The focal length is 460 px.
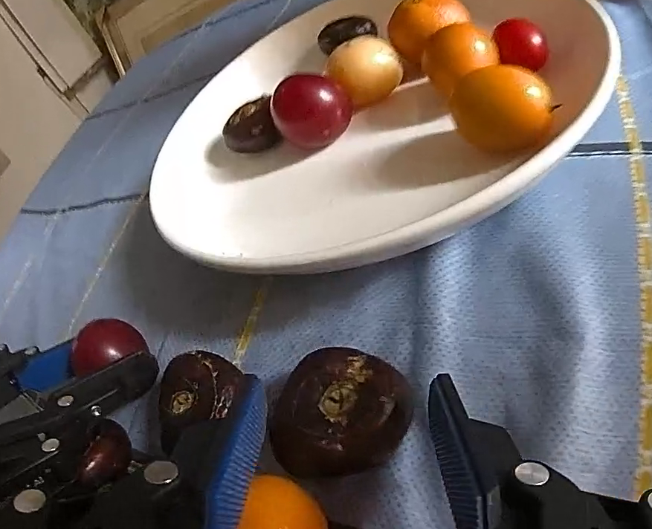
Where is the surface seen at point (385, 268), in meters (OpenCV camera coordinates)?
(0.024, 0.002, 0.181)

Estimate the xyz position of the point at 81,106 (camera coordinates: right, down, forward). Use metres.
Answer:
(-0.813, -0.521, 1.296)

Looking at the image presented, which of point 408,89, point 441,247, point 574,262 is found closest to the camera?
point 574,262

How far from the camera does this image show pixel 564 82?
0.172m

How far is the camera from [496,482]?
7.1 centimetres

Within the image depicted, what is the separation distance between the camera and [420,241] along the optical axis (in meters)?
0.141

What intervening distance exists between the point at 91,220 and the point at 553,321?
1.159 ft

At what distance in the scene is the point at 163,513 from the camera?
0.224 feet

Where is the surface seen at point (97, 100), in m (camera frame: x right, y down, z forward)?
(-0.781, -0.554, 1.345)

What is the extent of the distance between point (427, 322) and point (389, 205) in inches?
2.19

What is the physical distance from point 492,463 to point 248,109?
235mm

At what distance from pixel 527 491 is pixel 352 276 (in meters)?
0.127

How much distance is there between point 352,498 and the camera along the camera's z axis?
0.132m

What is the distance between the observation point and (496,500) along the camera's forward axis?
0.068 metres

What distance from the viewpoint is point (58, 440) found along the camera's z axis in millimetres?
136

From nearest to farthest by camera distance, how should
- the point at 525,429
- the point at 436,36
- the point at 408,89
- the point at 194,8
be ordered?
the point at 525,429 → the point at 436,36 → the point at 408,89 → the point at 194,8

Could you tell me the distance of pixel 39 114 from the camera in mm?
1174

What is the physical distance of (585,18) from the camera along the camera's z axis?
17.3 cm

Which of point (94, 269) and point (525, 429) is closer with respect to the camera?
point (525, 429)

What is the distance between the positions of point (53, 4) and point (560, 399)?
165.3cm

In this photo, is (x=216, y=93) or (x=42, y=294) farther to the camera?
(x=42, y=294)

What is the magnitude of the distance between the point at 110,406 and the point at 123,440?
0.053ft

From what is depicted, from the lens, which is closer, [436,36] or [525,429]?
[525,429]
